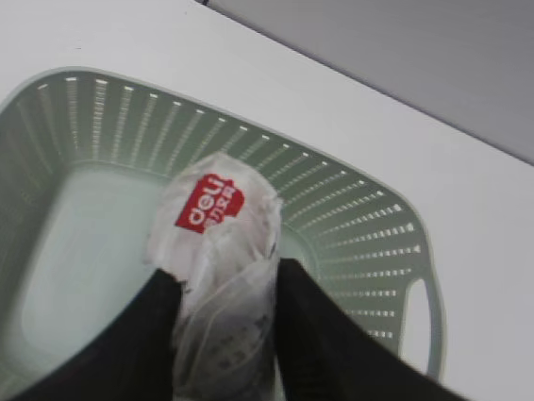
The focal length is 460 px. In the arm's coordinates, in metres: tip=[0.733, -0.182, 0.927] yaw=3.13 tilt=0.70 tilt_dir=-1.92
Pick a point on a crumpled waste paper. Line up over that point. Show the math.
Crumpled waste paper: at (217, 229)
Spot straight below the gripper: (230, 298)
Error right in the picture ≈ -0.008 m
Error up in the picture ≈ 0.016 m
Picture right, in the arm's axes = (cos(yaw), sin(yaw)) = (cos(3.13), sin(3.13)) = (-1.000, 0.012)
Picture up, in the arm's axes = (-sin(yaw), cos(yaw)) = (-0.012, -1.000)
Move = error right × picture right + error up × picture up = -0.008 × (-1.000, 0.012) + 0.016 × (-0.012, -1.000) = (0.008, -0.016) m
Goal = tip + move = (0.733, -0.182) + (0.008, -0.016) = (0.741, -0.198) m
Distance to move = √(0.008² + (-0.016)²) = 0.018 m
Already lined up (within 0.02 m)? 0.018 < 0.02, so yes
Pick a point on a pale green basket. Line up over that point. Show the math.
Pale green basket: at (109, 110)
Spot straight below the gripper: (230, 298)
Error right in the picture ≈ -0.031 m
Error up in the picture ≈ 0.088 m
Picture right, in the arm's axes = (cos(yaw), sin(yaw)) = (cos(3.13), sin(3.13)) = (-1.000, 0.012)
Picture up, in the arm's axes = (-sin(yaw), cos(yaw)) = (-0.012, -1.000)
Move = error right × picture right + error up × picture up = -0.031 × (-1.000, 0.012) + 0.088 × (-0.012, -1.000) = (0.030, -0.088) m
Goal = tip + move = (0.733, -0.182) + (0.030, -0.088) = (0.763, -0.270) m
Distance to move = √(0.030² + (-0.088)²) = 0.093 m
Already lined up (within 0.02 m)? 0.093 ≥ 0.02, so no
